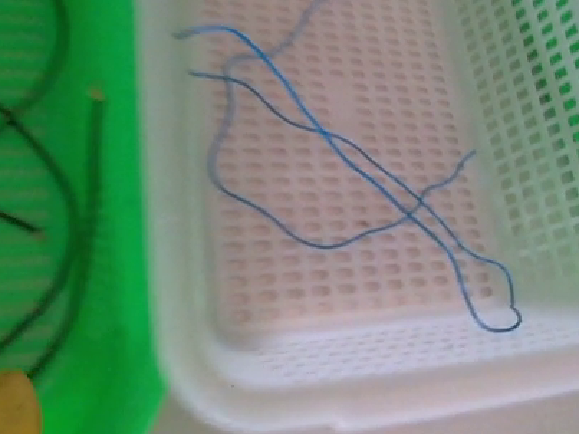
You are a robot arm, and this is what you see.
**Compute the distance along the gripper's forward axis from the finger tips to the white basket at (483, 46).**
Approx. 33cm

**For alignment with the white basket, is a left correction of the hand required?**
No

